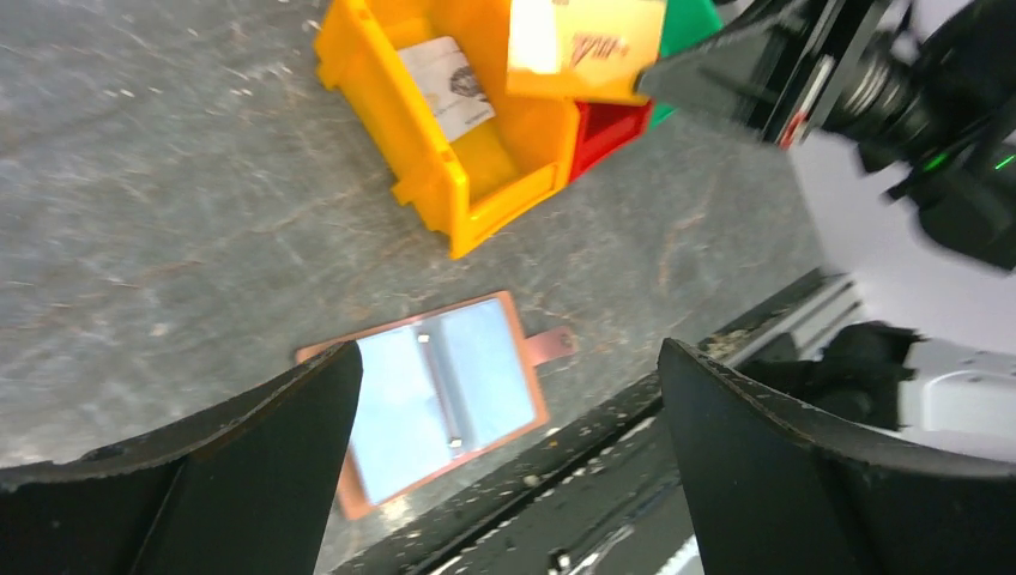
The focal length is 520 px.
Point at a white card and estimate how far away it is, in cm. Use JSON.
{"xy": [435, 62], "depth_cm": 37.5}
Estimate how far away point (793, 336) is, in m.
0.614
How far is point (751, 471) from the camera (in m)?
0.093
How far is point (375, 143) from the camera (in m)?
0.355
